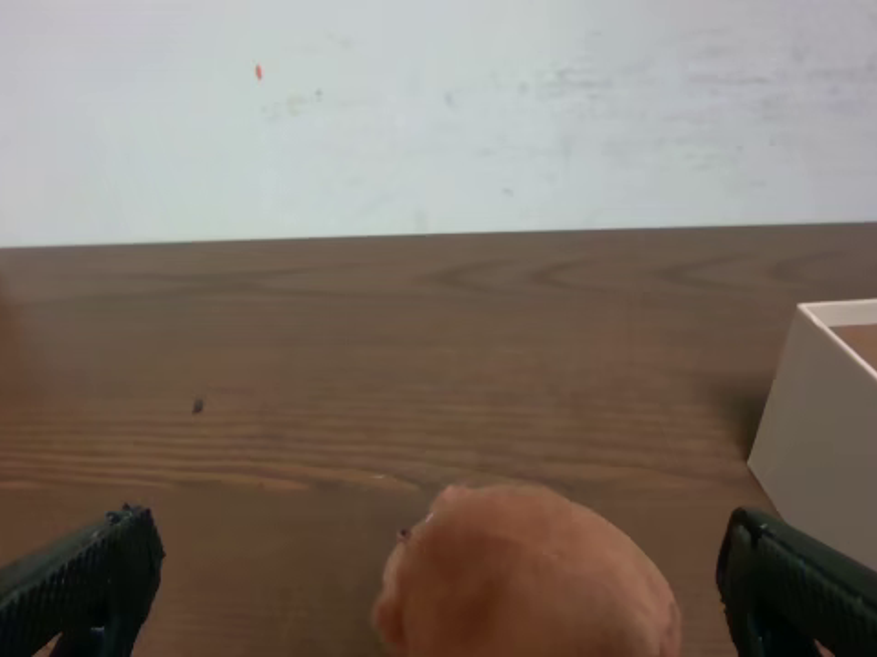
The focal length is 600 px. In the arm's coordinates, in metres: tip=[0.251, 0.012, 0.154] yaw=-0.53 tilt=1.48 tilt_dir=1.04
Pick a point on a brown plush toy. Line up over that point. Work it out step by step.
Brown plush toy: pixel (521, 581)
Going straight down, the gripper lands: below the image
Gap right in the image ≈ 0.026 m
Gap up in the image ≈ 0.056 m
Image right, in the arm's axes = (cos(yaw), sin(yaw)) = (cos(-0.53), sin(-0.53)) = (0.863, -0.506)
Image up, in the arm's axes = (-sin(yaw), cos(yaw)) = (0.506, 0.863)
Move = gap right * image right + gap up * image up = 0.026 * (0.863, -0.506) + 0.056 * (0.506, 0.863) = (0.051, 0.035) m
Goal = tip + move = (0.251, 0.012) + (0.051, 0.035) = (0.302, 0.047) m
Length of the move = sqrt(0.051^2 + 0.035^2) = 0.062 m
Lined up before moving (within 0.02 m)? 0.062 >= 0.02, so no
